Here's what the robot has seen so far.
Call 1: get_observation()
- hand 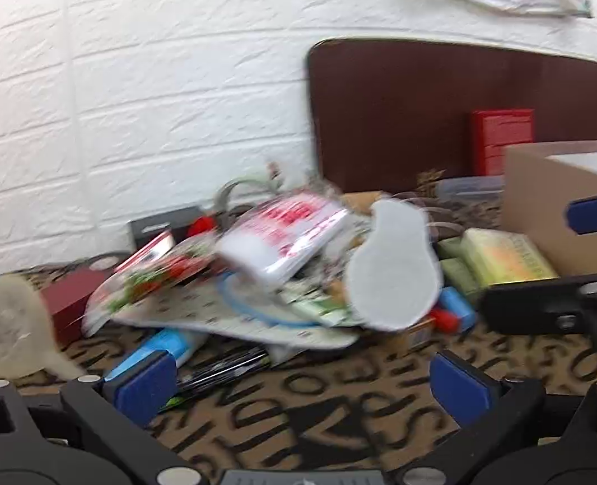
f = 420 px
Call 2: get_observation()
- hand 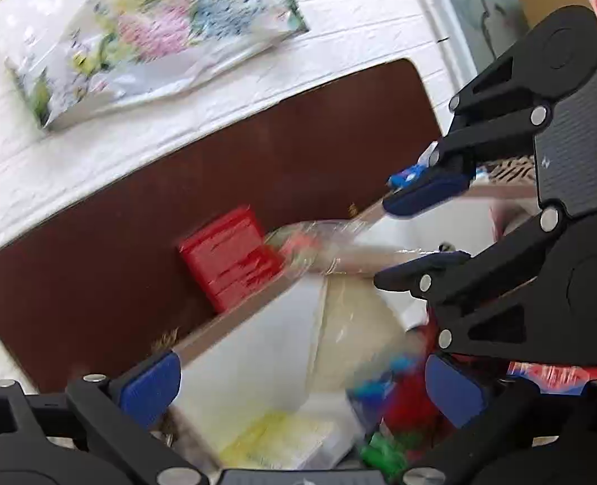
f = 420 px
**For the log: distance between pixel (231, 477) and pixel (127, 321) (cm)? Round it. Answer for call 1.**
22 centimeters.

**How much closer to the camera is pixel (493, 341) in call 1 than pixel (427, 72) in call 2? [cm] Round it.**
71 centimeters.

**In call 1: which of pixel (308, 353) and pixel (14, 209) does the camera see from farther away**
Pixel (14, 209).

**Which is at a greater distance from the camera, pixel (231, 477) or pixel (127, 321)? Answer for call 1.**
Pixel (127, 321).

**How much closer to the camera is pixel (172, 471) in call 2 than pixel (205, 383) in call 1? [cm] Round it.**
14 centimeters.

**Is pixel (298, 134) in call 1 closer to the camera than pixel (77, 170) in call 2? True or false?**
False.

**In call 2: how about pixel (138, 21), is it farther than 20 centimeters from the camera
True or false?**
True.

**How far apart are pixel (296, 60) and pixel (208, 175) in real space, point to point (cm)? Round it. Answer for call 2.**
29 centimeters.

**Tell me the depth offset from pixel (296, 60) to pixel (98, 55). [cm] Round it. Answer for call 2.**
-25 centimeters.

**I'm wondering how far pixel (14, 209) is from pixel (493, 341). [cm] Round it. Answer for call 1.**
55 centimeters.

